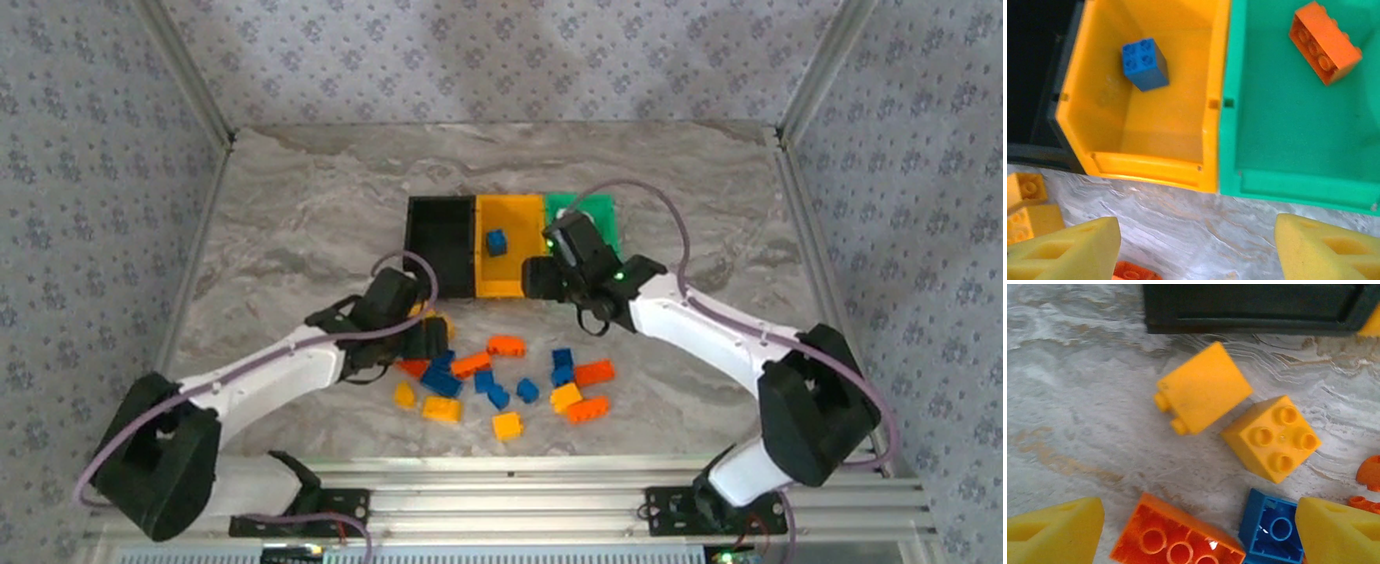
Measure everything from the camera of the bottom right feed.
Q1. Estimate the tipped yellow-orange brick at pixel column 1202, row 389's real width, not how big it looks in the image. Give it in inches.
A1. 1.6 in

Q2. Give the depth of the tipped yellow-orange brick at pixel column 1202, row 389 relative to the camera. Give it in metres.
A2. 0.112 m

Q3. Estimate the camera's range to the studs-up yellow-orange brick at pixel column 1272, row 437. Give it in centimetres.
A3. 10.6 cm

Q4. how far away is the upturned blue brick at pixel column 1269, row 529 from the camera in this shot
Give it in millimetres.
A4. 127 mm

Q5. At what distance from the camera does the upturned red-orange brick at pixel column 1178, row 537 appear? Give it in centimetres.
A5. 12.1 cm

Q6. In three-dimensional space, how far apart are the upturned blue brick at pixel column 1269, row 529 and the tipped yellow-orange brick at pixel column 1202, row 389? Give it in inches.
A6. 3.4 in

